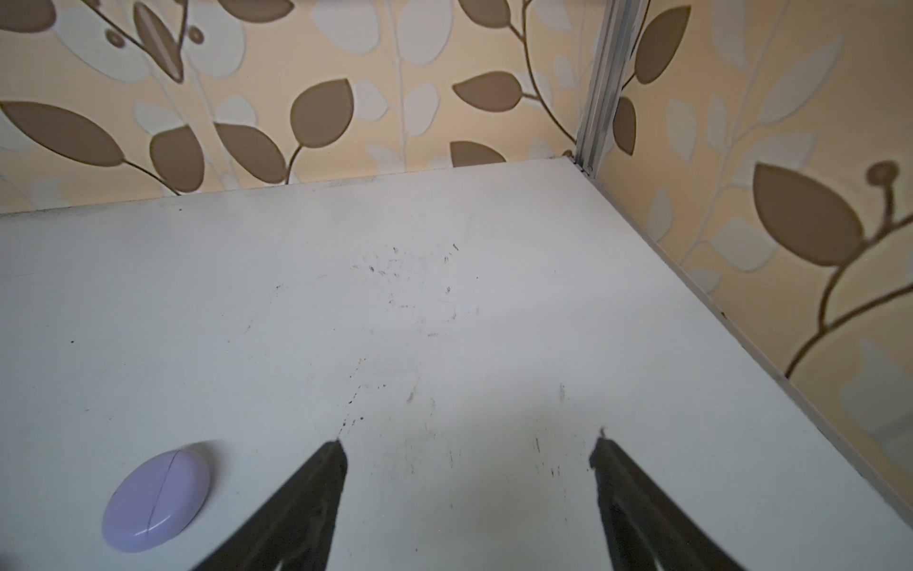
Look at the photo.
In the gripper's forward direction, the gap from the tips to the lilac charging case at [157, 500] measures 5 centimetres.
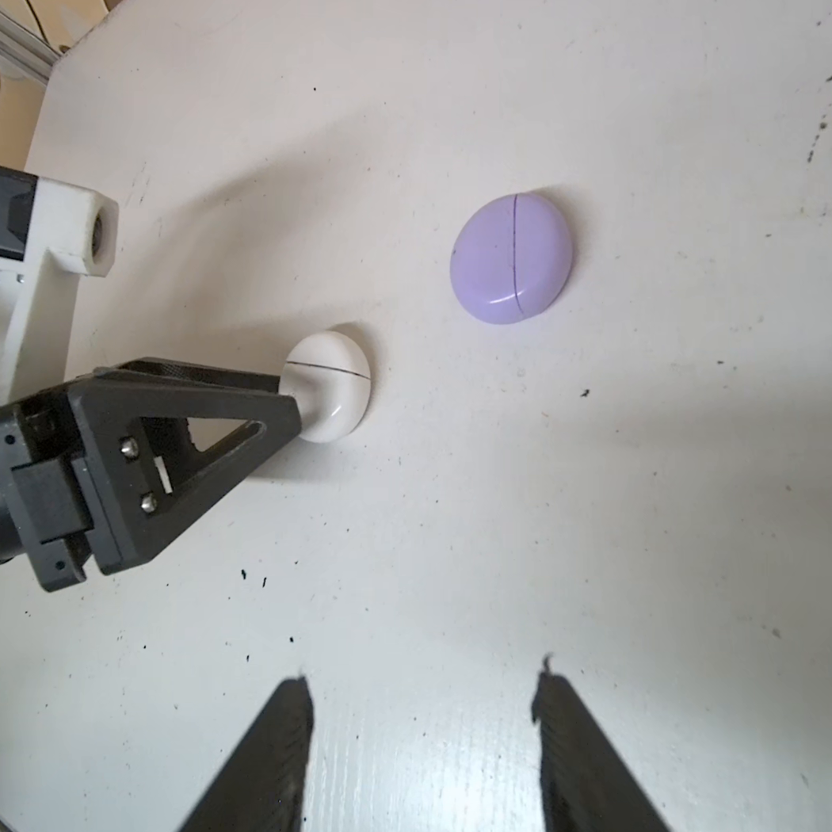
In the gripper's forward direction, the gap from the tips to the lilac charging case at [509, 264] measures 14 centimetres.
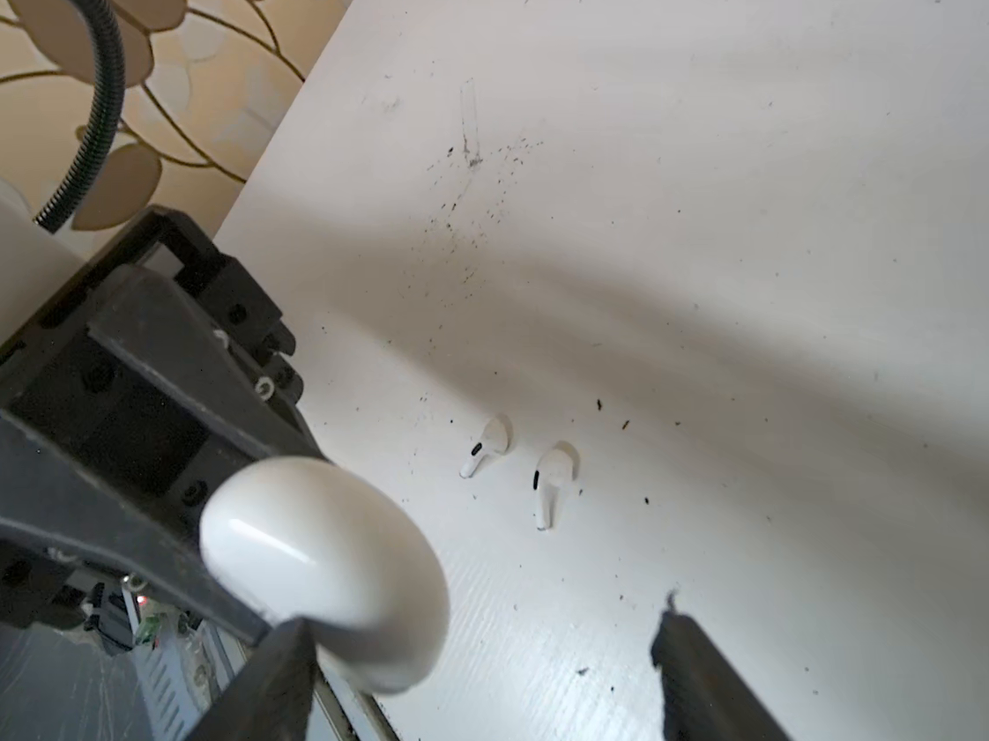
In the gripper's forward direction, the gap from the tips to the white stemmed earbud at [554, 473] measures 14 centimetres.
